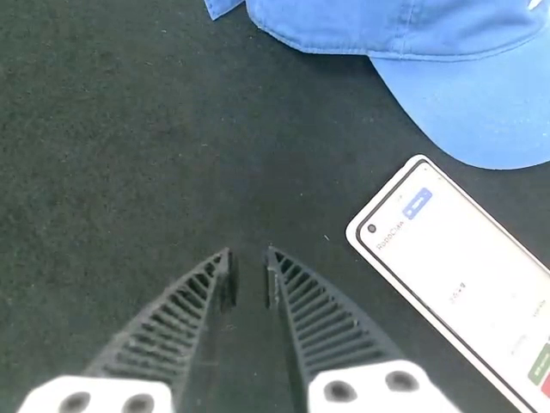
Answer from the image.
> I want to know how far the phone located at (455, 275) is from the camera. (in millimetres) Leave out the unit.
211
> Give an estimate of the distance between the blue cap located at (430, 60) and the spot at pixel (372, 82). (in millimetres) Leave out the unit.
34
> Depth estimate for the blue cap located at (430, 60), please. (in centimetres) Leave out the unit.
23
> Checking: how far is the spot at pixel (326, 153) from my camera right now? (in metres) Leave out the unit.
0.22
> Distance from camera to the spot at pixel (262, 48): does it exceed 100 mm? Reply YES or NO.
YES
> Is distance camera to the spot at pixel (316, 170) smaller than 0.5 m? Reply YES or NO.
YES
